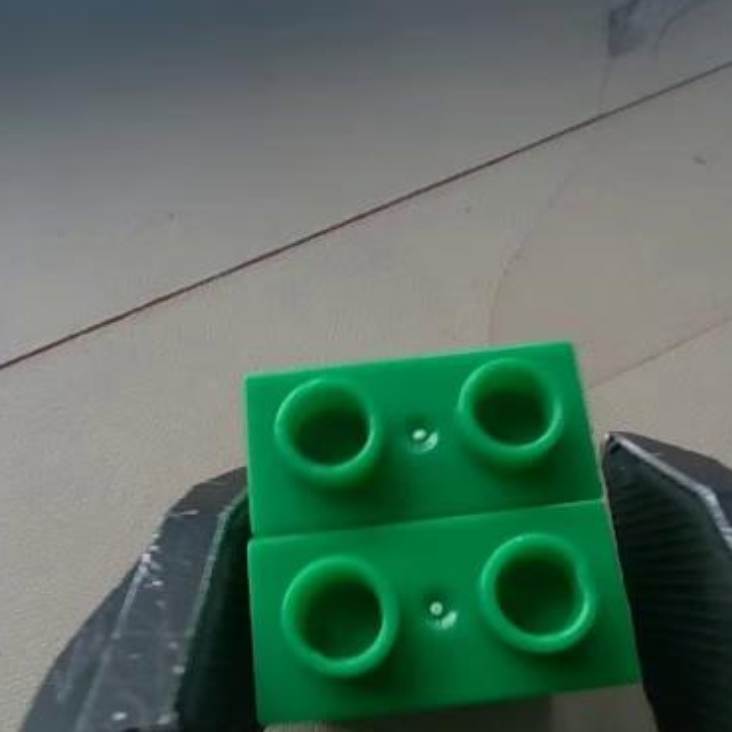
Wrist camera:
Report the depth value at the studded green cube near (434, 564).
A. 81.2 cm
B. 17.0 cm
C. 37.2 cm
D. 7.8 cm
D. 7.8 cm
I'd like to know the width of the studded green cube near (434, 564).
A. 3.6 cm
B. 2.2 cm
A. 3.6 cm
